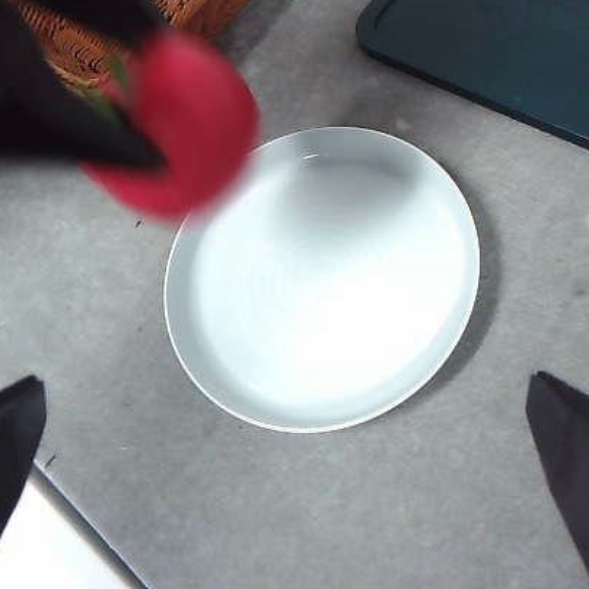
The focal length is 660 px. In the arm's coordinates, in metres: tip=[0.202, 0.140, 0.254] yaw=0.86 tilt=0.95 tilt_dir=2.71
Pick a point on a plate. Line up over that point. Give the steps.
Plate: at (321, 290)
Where the gripper would land: (455, 532)
Offset right in the image ≈ -0.059 m
Offset up in the image ≈ 0.128 m
Image right, in the arm's axes = (cos(yaw), sin(yaw)) = (cos(0.86), sin(0.86)) = (0.652, 0.758)
Image up, in the arm's axes = (-sin(yaw), cos(yaw)) = (-0.758, 0.652)
Move = offset right × image right + offset up × image up = -0.059 × (0.652, 0.758) + 0.128 × (-0.758, 0.652) = (-0.135, 0.039) m
New position = tip + move = (0.202, 0.140) + (-0.135, 0.039) = (0.067, 0.179) m
Distance to move = √((-0.135)² + 0.039²) = 0.141 m
Lined up to begin with (within 0.02 m)? 0.141 ≥ 0.02, so no
